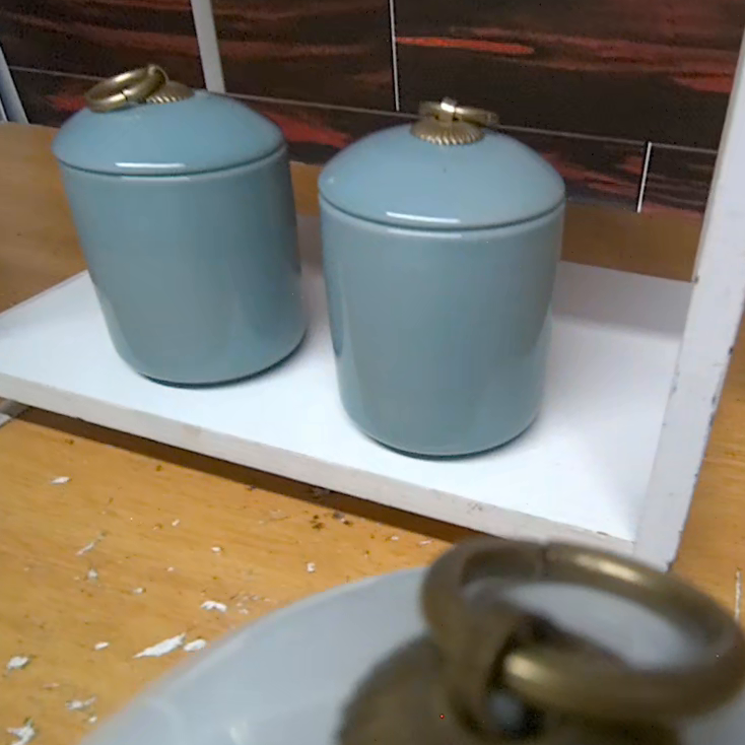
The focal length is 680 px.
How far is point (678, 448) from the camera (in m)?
0.188
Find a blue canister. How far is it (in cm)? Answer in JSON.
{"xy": [174, 162], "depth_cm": 21.9}
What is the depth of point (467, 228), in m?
0.189
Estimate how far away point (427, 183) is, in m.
0.193
